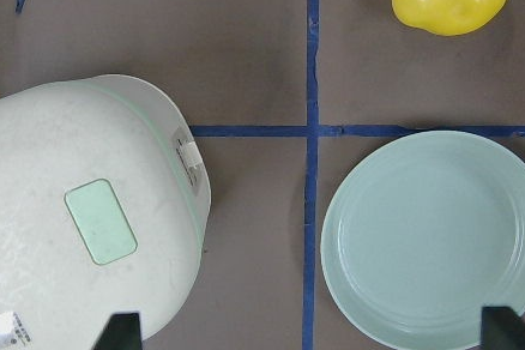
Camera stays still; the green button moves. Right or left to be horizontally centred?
right

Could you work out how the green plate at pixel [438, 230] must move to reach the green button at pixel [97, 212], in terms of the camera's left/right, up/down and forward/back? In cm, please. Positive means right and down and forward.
[-24.4, -5.0, -19.6]

